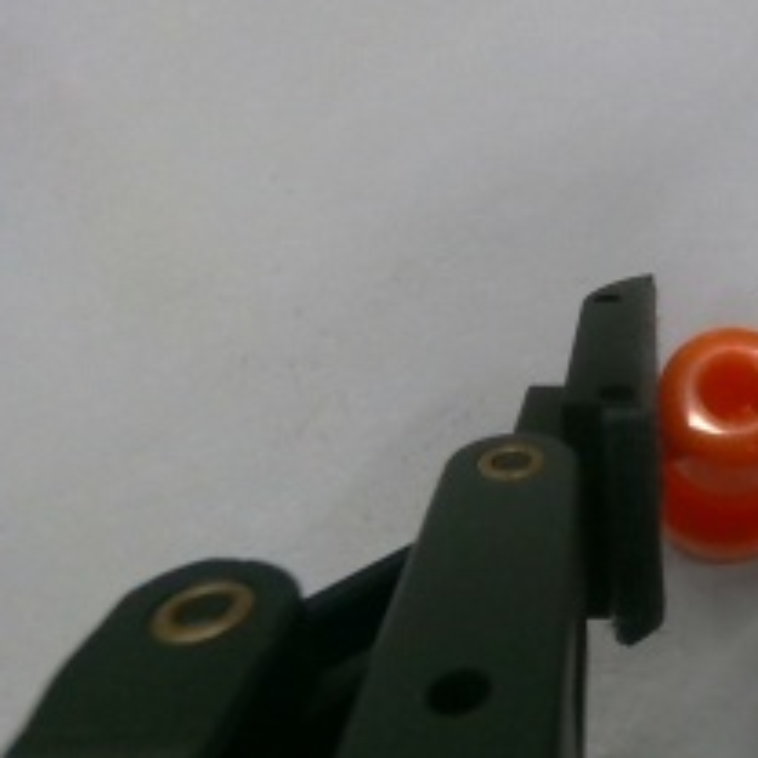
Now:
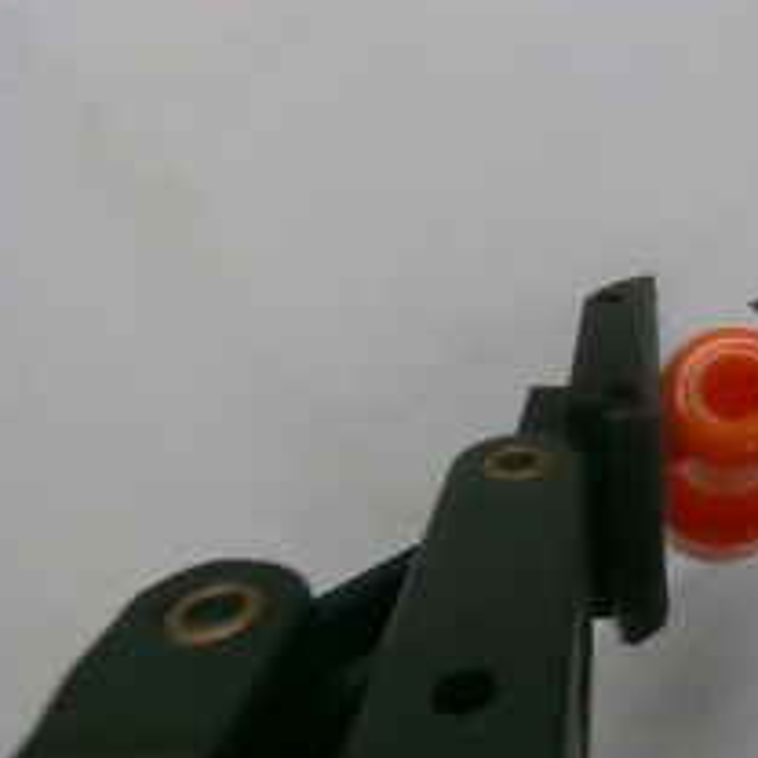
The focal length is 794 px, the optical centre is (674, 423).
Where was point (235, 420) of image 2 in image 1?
[109, 337]
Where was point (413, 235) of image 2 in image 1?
[306, 90]
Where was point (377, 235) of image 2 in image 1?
[262, 94]
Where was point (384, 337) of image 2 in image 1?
[279, 220]
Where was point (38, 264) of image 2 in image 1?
out of view
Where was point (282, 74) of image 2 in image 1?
out of view
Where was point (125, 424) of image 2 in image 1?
out of view
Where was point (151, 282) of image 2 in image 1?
out of view
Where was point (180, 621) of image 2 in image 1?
on the gripper
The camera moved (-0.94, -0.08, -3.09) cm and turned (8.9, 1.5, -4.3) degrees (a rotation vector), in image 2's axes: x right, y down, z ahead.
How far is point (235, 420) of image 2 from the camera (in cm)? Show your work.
In image 1: (109, 337)
Lens distortion: small
With the camera's turn undone = (109, 337) rotated by (-8.9, -1.5, 4.3) degrees = (86, 417)
Shift in x = 86 - 235 = -149 px
Pixels from centre = 86 - 674 = -588 px
Depth = (focal length · move right - pixels from centre · move ahead) / shift = (794 · (-0.94) - (-588) · (-3.09)) / (-149) = (-746.36 - 1816.92) / (-149) = -2563.28 / (-149) = 17.2 cm
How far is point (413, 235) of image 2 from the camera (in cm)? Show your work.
In image 1: (306, 90)
Lens distortion: small
With the camera's turn undone = (306, 90) rotated by (-8.9, -1.5, 4.3) degrees = (321, 198)
Shift in x = 321 - 413 = -92 px
Pixels from centre = 321 - 674 = -353 px
Depth = (focal length · move right - pixels from centre · move ahead) / shift = (794 · (-0.94) - (-353) · (-3.09)) / (-92) = (-746.36 - 1090.77) / (-92) = -1837.13 / (-92) = 20.0 cm
